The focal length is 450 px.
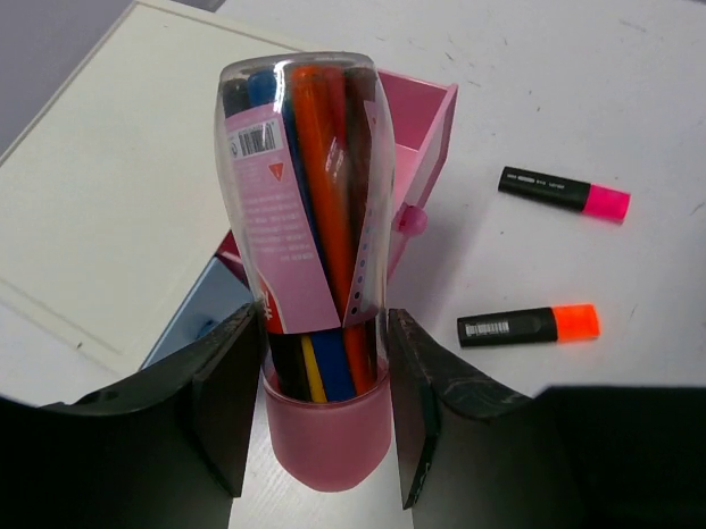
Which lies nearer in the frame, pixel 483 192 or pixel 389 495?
pixel 389 495

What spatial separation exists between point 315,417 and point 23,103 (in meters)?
0.487

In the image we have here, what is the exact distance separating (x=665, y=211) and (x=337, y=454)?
0.386m

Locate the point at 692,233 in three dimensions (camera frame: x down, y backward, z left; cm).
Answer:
(-2.6, -37.5, -28.3)

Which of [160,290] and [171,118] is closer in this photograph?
[160,290]

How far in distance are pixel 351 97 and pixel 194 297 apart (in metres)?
0.167

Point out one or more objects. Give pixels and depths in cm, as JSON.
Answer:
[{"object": "pen tube", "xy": [316, 195], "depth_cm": 10.3}]

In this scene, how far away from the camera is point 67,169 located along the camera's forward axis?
270 millimetres

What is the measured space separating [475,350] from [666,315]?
0.497ft

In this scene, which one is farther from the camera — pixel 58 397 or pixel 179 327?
pixel 58 397

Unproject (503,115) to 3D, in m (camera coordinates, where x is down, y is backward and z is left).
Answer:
(-0.146, -0.439, -0.147)

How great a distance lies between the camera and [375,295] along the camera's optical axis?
122 mm

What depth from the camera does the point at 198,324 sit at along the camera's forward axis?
25.0 cm

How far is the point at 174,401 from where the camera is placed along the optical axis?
0.071m

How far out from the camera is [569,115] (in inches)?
16.97

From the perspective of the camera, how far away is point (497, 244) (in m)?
0.390

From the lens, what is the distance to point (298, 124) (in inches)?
3.86

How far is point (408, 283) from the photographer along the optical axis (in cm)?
38.6
